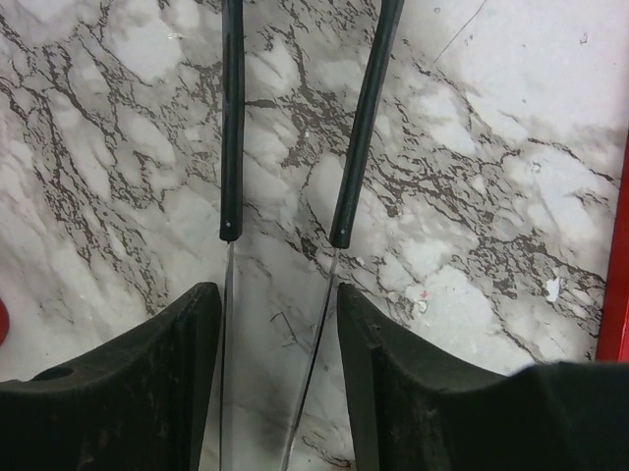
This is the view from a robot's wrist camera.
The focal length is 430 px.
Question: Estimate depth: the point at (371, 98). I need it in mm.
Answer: approx. 153mm

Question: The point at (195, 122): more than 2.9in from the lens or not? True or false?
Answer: true

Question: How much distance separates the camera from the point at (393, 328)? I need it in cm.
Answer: approx. 10.1cm

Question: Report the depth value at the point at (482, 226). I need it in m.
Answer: approx. 0.161m

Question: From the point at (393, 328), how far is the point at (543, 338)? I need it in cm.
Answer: approx. 9.6cm

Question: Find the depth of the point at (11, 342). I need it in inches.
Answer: approx. 5.7in

